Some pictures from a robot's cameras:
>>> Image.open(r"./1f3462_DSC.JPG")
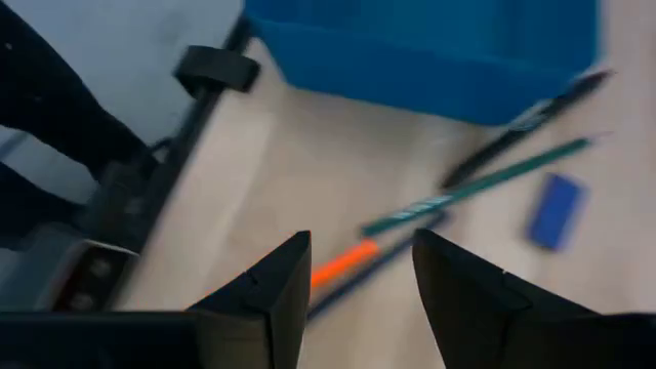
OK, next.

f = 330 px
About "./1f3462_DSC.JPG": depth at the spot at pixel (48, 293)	14.8 cm
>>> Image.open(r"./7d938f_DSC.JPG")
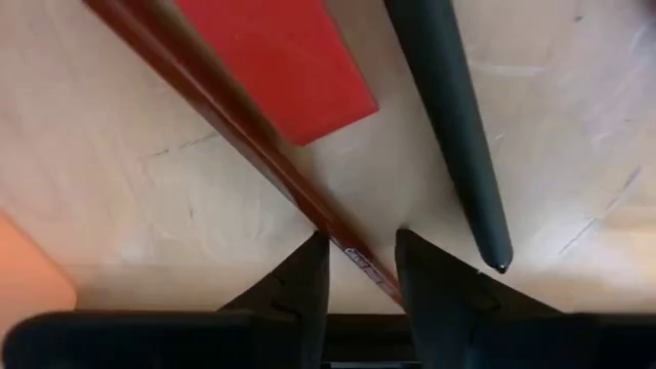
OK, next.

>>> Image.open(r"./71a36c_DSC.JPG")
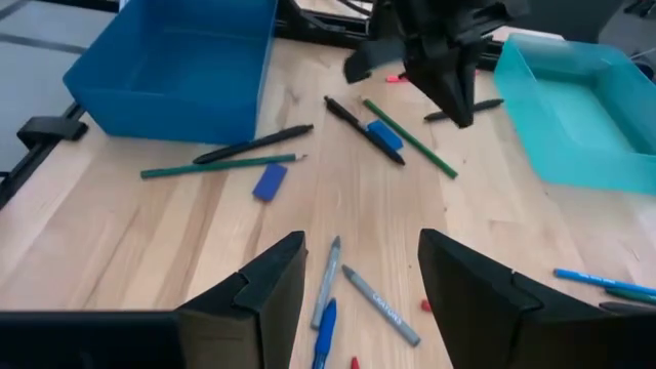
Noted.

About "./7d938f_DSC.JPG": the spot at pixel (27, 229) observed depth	8.9 cm
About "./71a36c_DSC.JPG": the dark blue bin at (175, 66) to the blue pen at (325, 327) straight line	39.9 cm
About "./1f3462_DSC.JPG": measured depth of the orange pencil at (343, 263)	19.5 cm
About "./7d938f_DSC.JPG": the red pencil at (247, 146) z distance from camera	7.2 cm
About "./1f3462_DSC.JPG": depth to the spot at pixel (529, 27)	23.4 cm
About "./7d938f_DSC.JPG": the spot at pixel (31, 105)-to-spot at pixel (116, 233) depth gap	2.8 cm
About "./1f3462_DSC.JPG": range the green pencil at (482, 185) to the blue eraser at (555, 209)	4.3 cm
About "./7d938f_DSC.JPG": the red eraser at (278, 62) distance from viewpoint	5.6 cm
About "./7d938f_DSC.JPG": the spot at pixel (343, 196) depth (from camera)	8.6 cm
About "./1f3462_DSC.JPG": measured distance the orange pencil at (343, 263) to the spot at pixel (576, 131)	17.7 cm
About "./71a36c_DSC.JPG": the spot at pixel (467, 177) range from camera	39.3 cm
